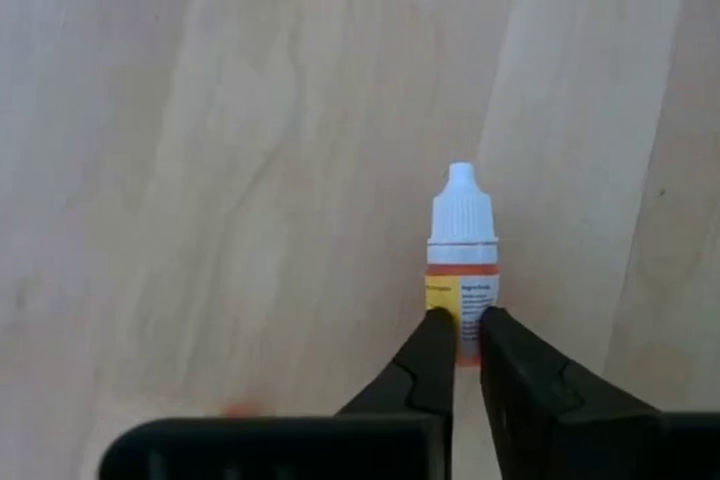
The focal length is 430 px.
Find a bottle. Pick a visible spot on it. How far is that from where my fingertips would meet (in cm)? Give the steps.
Where the fingertips would meet: at (461, 320), depth: about 11.0 cm
Bottle: at (463, 274), depth: about 10.4 cm
Forward = object depth - fingertip depth = 10.4 - 11.0 = -0.6 cm
Right of the fingertips: about 0.0 cm
Down from the fingertips: about -1.2 cm
Total distance = sqrt(forward^2 + right^2 + down^2) = sqrt((-0.6)^2 + 0.0^2 + (-1.2)^2) = 1.3 cm
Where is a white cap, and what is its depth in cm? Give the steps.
Position in the image: (463, 222)
Edge pixels: (459, 163), (462, 243)
Apparent size = sqrt((462 - 459)^2 + (243 - 163)^2) = 80 px
Physical size: about 2.1 cm
Distance = focal length * physical size / apparent size = 430 * 2.1 / 80 = 11.3 cm
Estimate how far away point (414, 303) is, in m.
0.121
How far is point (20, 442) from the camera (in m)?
0.128
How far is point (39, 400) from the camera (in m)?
0.128
